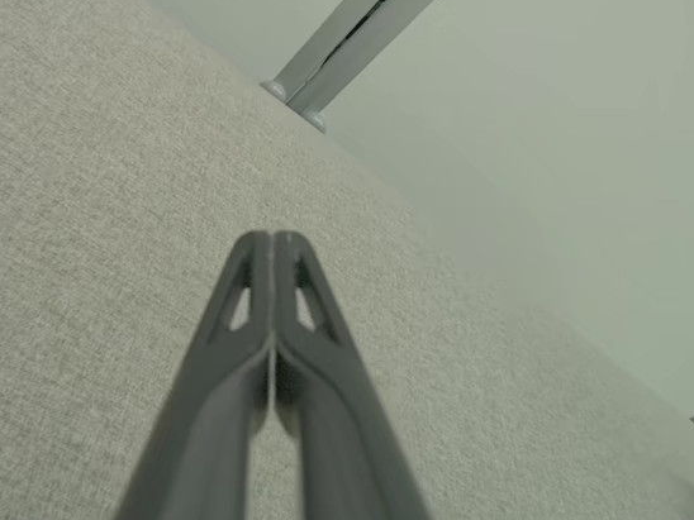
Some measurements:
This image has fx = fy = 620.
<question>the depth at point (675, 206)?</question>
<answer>896 mm</answer>
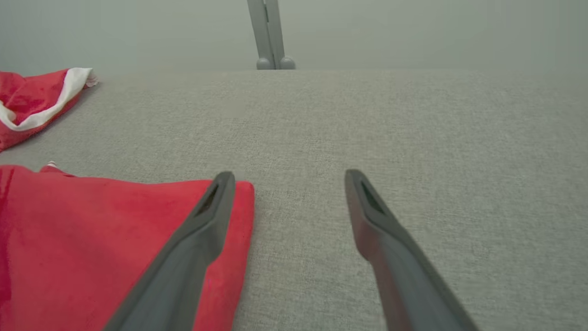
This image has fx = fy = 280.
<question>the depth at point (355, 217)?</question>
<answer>96 mm</answer>
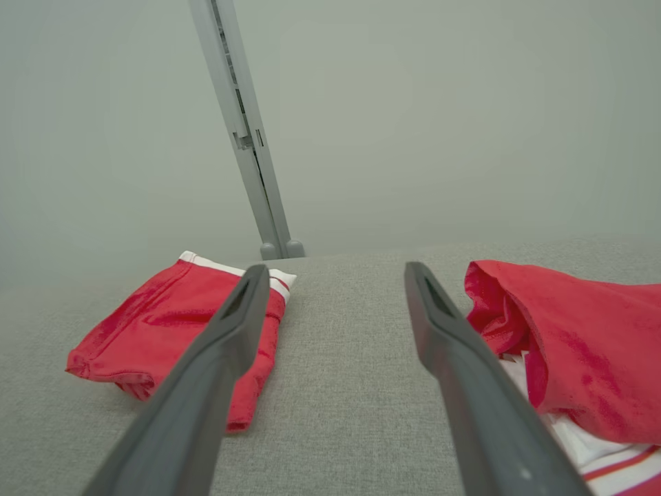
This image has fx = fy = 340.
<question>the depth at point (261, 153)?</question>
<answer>726 mm</answer>
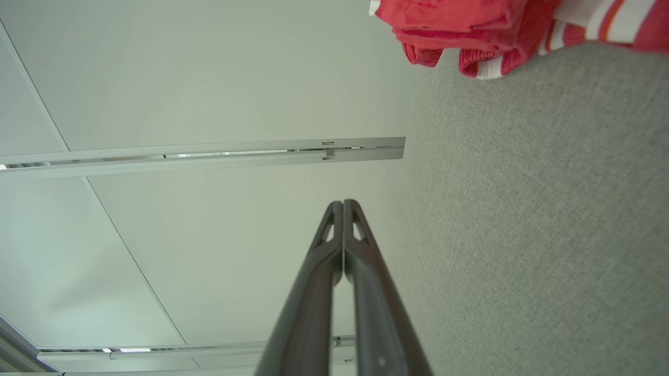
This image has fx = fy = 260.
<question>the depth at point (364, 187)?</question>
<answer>853 mm</answer>
